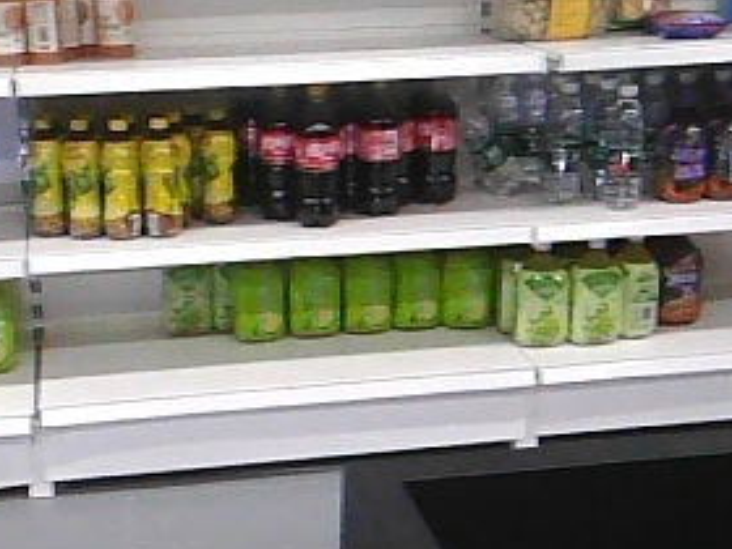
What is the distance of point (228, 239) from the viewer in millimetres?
2223

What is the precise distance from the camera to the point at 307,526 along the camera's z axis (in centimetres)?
208.2

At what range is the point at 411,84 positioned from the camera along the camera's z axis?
242.5 centimetres

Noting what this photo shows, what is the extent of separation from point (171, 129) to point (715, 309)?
113.1cm

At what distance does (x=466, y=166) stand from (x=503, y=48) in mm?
332

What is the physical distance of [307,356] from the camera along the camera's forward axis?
236.1 cm

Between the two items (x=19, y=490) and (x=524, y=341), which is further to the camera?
(x=524, y=341)

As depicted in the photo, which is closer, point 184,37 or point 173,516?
point 173,516

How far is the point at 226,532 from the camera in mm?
2059

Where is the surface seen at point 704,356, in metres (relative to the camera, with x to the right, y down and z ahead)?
(0.607, 0.151, 2.371)

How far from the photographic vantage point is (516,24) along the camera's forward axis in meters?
2.35

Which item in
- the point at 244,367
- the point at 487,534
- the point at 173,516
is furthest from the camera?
the point at 244,367

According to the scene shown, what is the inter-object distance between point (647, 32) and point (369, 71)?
21.64 inches

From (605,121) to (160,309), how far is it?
2.970 feet

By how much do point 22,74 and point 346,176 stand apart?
0.59 m

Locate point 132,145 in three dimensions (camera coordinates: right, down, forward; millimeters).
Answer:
(-392, -216, 2159)

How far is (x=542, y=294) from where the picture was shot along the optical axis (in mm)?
2361

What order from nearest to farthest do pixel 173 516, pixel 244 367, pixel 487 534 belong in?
pixel 487 534, pixel 173 516, pixel 244 367

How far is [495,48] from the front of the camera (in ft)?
7.50

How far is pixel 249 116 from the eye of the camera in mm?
2341

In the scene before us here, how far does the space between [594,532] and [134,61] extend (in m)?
1.72

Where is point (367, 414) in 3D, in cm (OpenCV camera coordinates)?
(0.1, 24.6, 225.3)

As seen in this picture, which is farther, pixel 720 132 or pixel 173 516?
pixel 720 132
